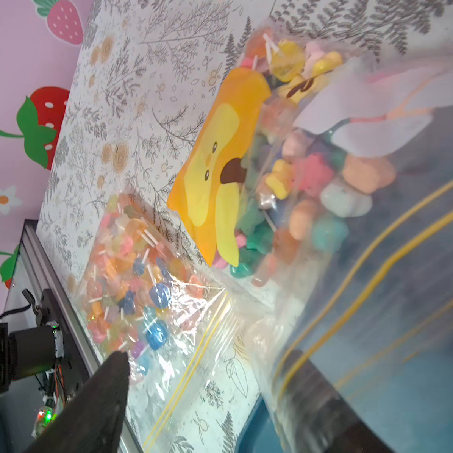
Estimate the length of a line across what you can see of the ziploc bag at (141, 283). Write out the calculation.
Physical span ≈ 20.6 cm
Edge pixels: (106, 207), (195, 396)
Span in the image = √((195 - 106)² + (396 - 207)²) = 209 px
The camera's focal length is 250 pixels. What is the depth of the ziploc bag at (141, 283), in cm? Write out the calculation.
Distance = focal length × physical span / span in the image = 250 × 20.6 / 209 = 24.6 cm
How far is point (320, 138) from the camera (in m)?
0.131
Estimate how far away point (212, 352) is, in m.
0.212
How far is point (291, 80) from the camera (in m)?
0.160
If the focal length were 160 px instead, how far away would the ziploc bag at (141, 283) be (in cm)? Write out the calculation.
Distance = focal length × physical span / span in the image = 160 × 20.6 / 209 = 15.8 cm
